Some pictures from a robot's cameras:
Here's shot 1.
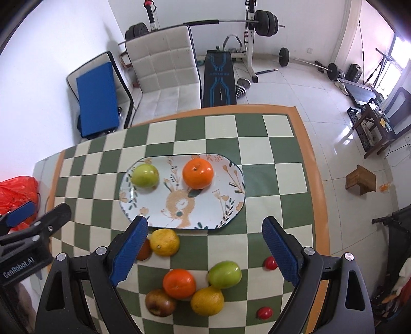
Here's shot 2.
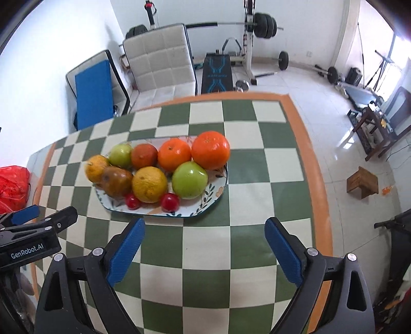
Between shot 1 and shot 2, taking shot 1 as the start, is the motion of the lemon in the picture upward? yes
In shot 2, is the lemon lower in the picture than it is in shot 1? no
